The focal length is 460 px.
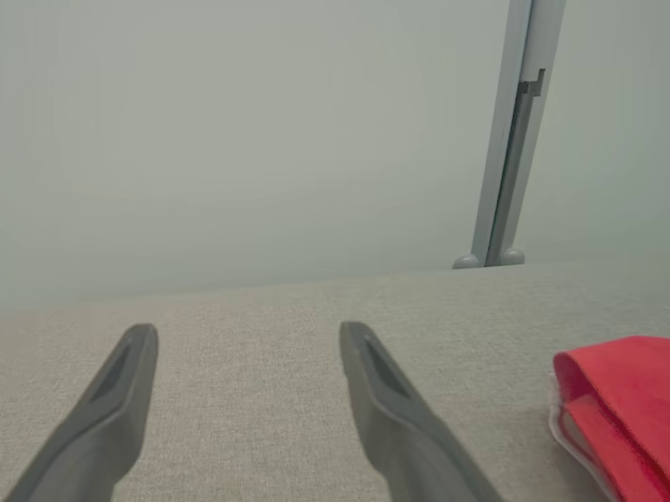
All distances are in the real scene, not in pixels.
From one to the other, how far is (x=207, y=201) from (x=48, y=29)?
28.8 cm

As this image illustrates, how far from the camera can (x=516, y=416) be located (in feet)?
0.852

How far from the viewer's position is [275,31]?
1.962 ft

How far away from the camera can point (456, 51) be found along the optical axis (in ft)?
2.155

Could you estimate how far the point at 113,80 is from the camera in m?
0.573

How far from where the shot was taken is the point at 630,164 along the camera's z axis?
0.771 metres

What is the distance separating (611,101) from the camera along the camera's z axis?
0.726 metres

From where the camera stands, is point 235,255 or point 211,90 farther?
point 235,255

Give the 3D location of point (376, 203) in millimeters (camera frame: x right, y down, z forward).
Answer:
(59, -69, 713)

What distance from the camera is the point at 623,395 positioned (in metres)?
0.208

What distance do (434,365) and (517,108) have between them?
534 mm

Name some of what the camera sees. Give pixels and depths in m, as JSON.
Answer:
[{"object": "grey metal post", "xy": [510, 133], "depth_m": 0.730}]

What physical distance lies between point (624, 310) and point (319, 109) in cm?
43.2

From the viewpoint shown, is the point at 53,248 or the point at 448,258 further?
the point at 448,258

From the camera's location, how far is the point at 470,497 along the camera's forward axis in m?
0.065

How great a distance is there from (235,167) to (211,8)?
19.4 centimetres

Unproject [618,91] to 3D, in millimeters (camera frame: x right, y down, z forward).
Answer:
(390, -219, 723)

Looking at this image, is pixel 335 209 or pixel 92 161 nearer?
pixel 92 161
